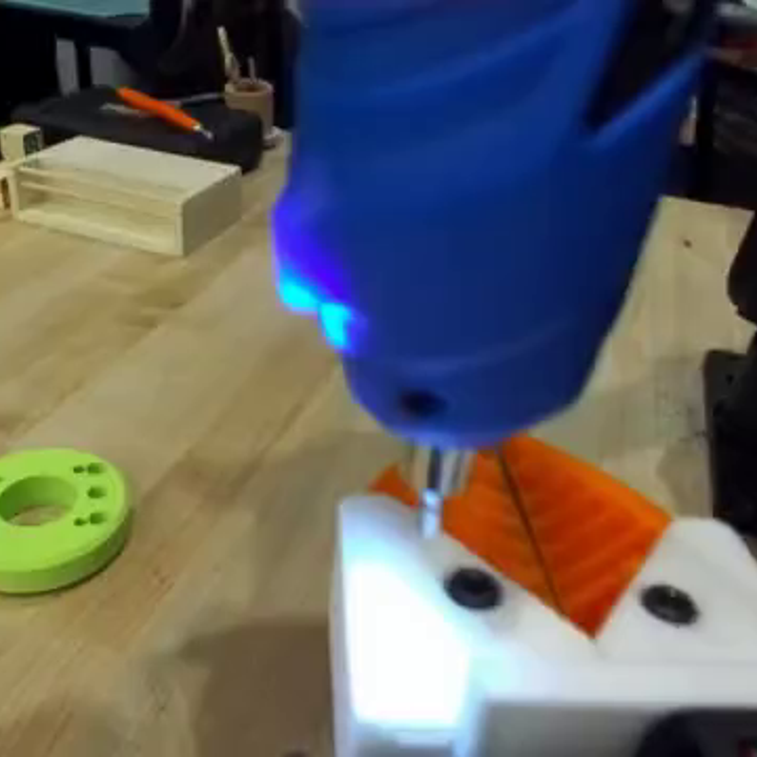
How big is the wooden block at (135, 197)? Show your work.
Real span ≈ 21.2 cm
Endpoints: (12, 173), (239, 218)
Span in pixels = √((239 - 12)² + (218 - 173)²) = 231 px
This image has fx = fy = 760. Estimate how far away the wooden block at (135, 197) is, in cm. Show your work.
Distance from the camera = focal length · real span / span in pixels = 760 · 21.2 / 231 = 69.7 cm
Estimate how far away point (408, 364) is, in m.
0.090
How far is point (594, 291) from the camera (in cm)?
8.3
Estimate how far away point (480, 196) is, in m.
0.072
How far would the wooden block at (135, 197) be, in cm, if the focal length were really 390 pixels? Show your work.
Distance from the camera = focal length · real span / span in pixels = 390 · 21.2 / 231 = 35.8 cm
